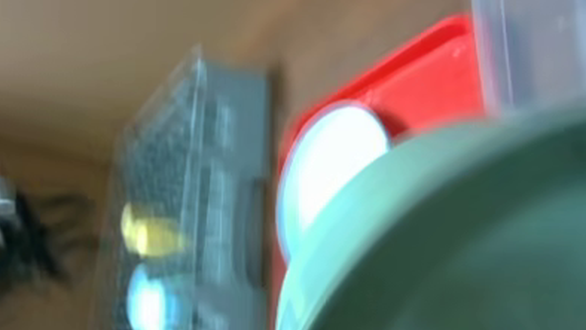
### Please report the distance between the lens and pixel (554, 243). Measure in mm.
125 mm

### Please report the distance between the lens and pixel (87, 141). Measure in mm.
1194 mm

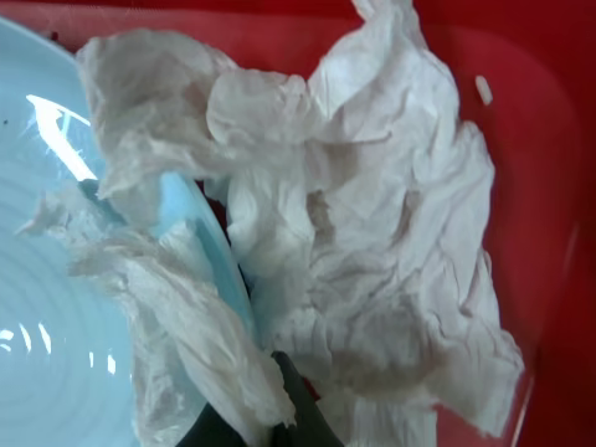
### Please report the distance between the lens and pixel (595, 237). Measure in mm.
96 mm

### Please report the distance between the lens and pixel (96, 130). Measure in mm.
86 mm

